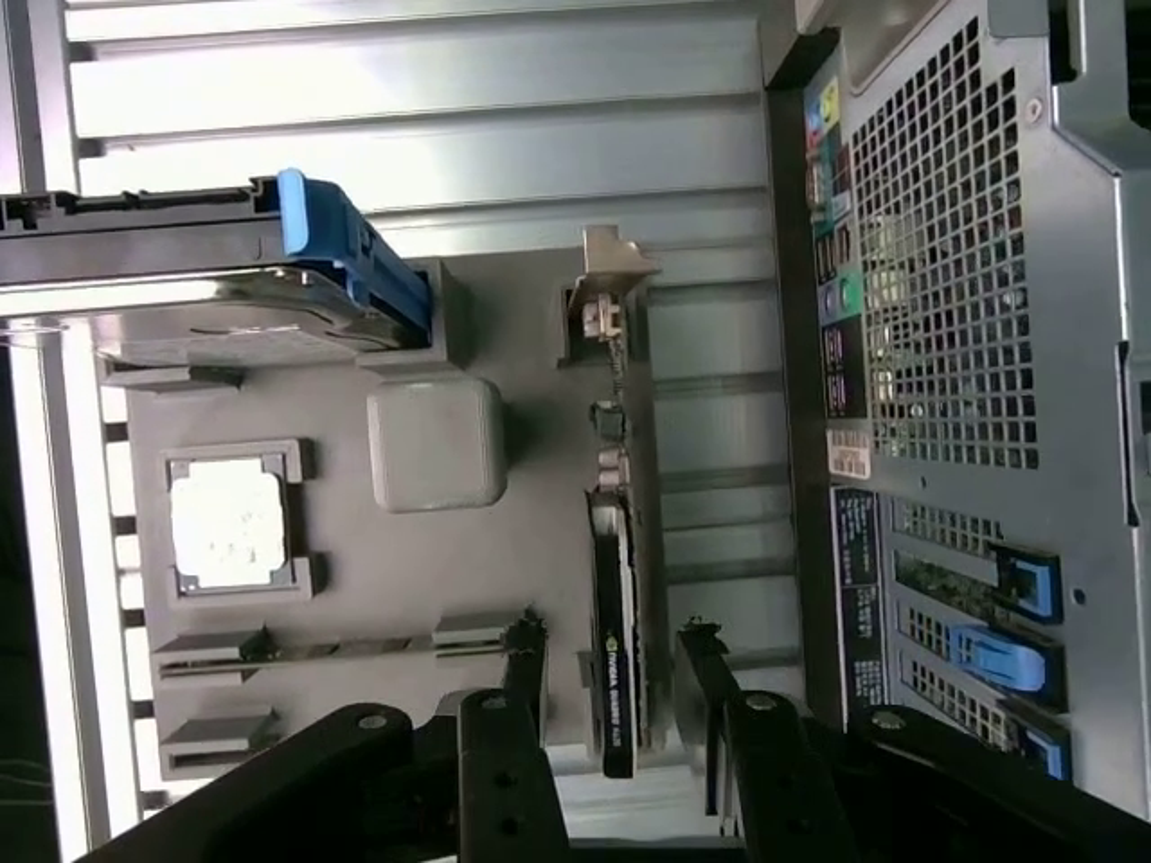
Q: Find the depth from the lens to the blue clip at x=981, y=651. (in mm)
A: 175 mm, roughly.
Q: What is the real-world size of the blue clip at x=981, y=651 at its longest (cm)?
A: It measures roughly 2.4 cm.
